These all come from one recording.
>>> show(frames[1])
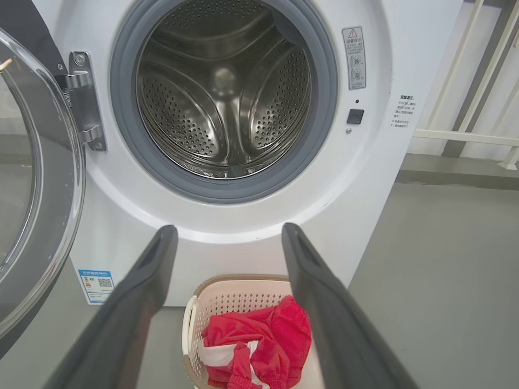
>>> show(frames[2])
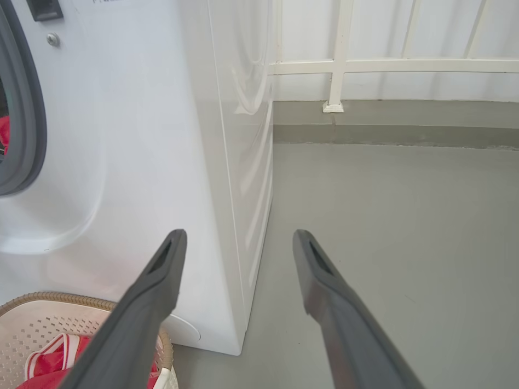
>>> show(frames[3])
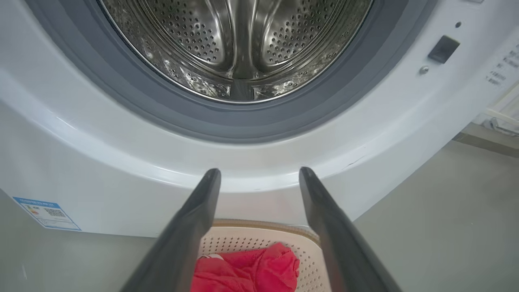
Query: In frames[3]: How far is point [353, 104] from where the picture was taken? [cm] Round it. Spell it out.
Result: twenty-two centimetres
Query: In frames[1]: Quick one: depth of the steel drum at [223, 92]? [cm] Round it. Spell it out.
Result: sixty-eight centimetres
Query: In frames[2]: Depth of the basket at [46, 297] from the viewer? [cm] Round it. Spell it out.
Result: thirty-three centimetres
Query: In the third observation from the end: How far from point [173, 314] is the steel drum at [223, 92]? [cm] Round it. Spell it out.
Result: fifty-five centimetres
